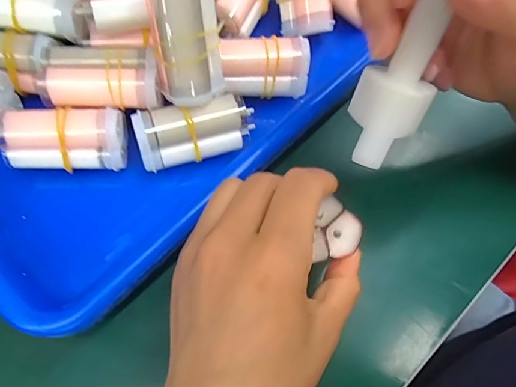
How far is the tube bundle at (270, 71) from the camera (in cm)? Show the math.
Edge pixels: (221, 67), (309, 67)
Actual size ≈ 5.5 cm
Size in the image = 309 - 221 = 88 px
Focal length ≈ 390 px
Depth = focal length * actual size / size in the image = 390 * 5.5 / 88 = 24.4 cm
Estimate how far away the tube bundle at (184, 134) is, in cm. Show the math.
Edge pixels: (137, 140), (254, 110)
Actual size ≈ 7.0 cm
Size in the image = sqrt((254 - 137)^2 + (140 - 110)^2) = 121 px
Depth = focal length * actual size / size in the image = 390 * 7.0 / 121 = 22.6 cm
